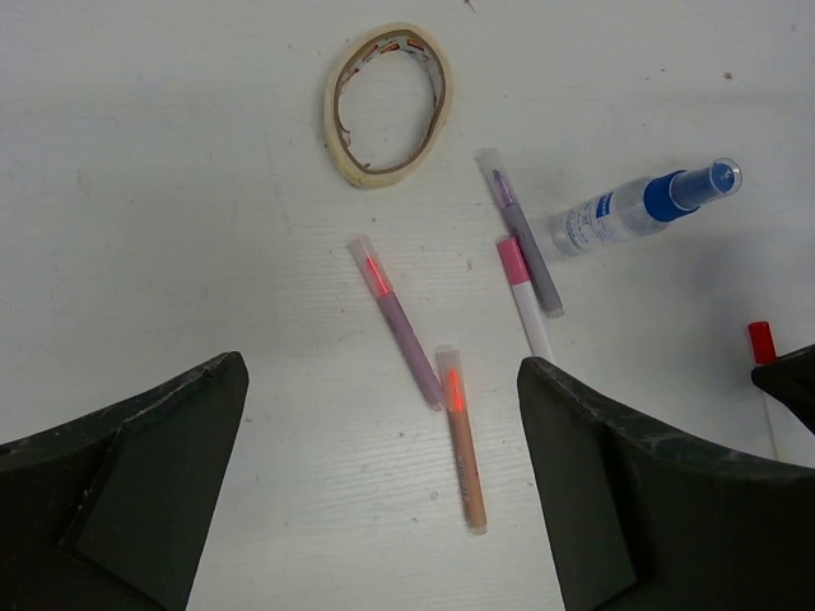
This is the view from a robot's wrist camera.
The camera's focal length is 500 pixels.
(1) Exercise: find the lateral displacement from the fingertips to the orange pen at pixel x=448, y=357. (in cm) Answer in a sentence.
Solution: The side offset from the fingertips to the orange pen at pixel x=448, y=357 works out to 3.8 centimeters to the right.
(2) In this image, is the thin purple pen at pixel x=361, y=247 less than 29 centimeters from the tips of the fingers? (yes/no)
Solution: Yes.
(3) Along the gripper's pointing direction, would the orange pen at pixel x=448, y=357 lie beyond a 20 centimeters advance? (yes/no)
Solution: No.
